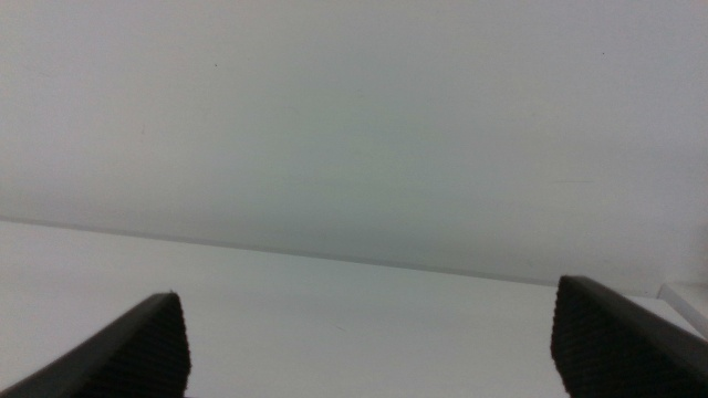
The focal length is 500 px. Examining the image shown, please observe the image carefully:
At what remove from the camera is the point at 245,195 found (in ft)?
2.077

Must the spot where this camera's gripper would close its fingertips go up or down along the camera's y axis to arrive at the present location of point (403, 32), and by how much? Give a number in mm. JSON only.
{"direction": "up", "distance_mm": 221}

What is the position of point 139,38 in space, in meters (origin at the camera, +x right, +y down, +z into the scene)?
(-0.232, -0.184, 0.565)

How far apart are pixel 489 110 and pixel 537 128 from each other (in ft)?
0.208

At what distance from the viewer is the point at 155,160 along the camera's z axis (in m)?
0.616

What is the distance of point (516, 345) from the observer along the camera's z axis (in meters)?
0.500

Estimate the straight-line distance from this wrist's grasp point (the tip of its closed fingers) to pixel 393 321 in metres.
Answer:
0.404

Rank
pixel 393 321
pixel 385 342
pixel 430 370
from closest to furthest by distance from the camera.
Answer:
pixel 430 370, pixel 385 342, pixel 393 321

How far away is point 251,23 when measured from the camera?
0.559 m

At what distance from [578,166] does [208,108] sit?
454mm

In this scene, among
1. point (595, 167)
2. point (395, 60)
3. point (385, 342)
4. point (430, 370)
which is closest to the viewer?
point (430, 370)

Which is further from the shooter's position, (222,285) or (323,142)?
(323,142)

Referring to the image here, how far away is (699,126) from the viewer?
0.600 m

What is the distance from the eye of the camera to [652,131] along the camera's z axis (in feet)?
1.975

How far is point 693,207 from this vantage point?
2.096 feet

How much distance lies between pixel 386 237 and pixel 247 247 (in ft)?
0.603

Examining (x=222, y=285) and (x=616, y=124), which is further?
(x=616, y=124)

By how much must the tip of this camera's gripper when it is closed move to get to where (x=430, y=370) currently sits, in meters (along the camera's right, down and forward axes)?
(0.067, 0.117, 0.323)

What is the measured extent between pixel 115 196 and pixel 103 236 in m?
0.059

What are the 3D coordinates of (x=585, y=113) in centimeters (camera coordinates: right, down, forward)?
(28.3, -10.5, 59.5)

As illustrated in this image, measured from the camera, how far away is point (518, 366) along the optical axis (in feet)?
1.536

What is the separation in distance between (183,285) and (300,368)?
0.558ft

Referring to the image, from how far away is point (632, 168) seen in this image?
2.033 ft

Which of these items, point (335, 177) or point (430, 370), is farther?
point (335, 177)

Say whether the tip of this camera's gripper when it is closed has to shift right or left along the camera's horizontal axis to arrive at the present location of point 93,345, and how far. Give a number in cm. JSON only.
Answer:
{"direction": "left", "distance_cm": 5.5}

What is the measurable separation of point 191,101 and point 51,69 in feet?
0.529

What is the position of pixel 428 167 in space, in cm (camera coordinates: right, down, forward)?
(10.2, -4.2, 61.9)
